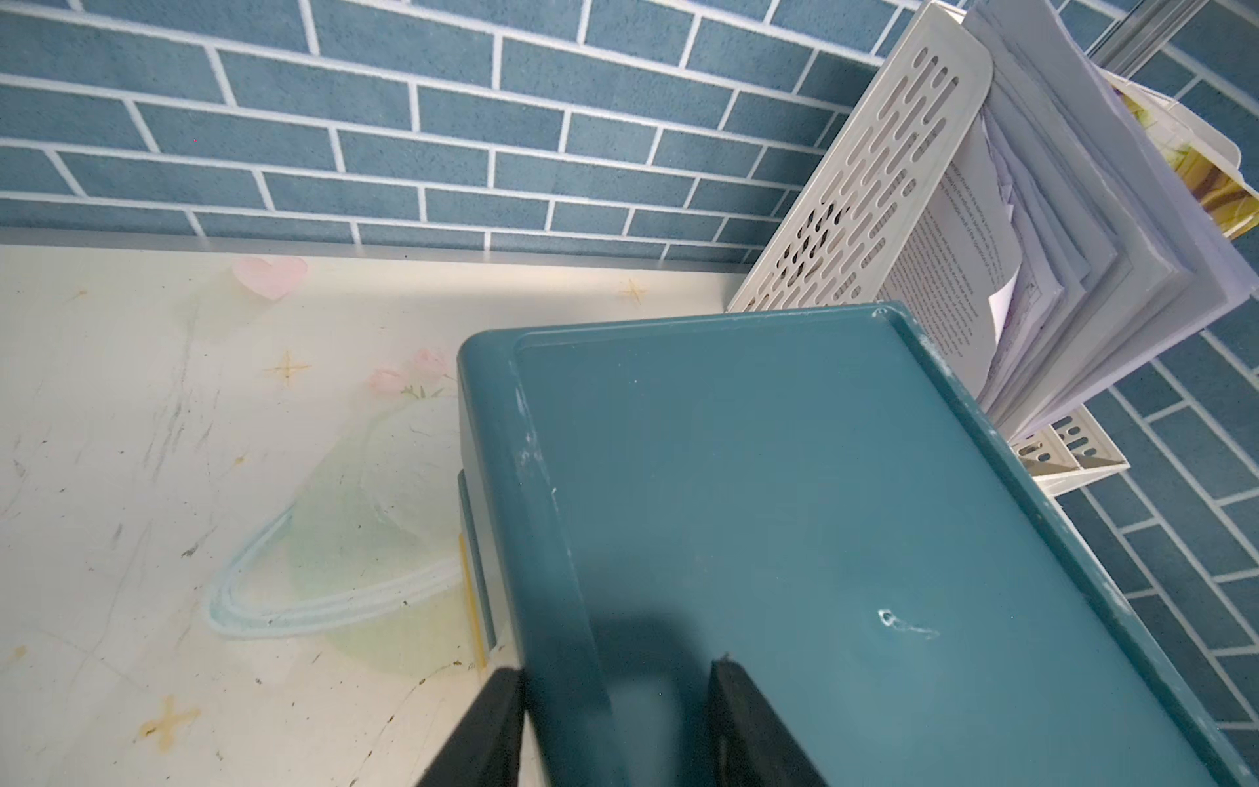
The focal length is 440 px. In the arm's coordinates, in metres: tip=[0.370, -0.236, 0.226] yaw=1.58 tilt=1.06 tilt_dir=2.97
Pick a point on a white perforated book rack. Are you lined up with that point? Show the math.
White perforated book rack: pixel (841, 236)
Where the gripper would land, going straight down: (617, 666)
Error right in the picture ≈ 0.214 m
Error up in the picture ≈ 0.301 m
Picture right, in the arm's axes = (cos(yaw), sin(yaw)) = (cos(1.58), sin(1.58)) = (-0.009, 1.000)
Picture up, in the arm's axes = (-sin(yaw), cos(yaw)) = (-1.000, -0.009)
Move = error right · picture right + error up · picture up = 0.214 · (-0.009, 1.000) + 0.301 · (-1.000, -0.009) = (-0.303, 0.211) m
Goal = tip + move = (0.370, -0.236) + (-0.303, 0.211) = (0.067, -0.025) m
Length of the move = √((-0.303)² + 0.211²) = 0.369 m
Lined up (within 0.02 m)? 0.369 ≥ 0.02, so no
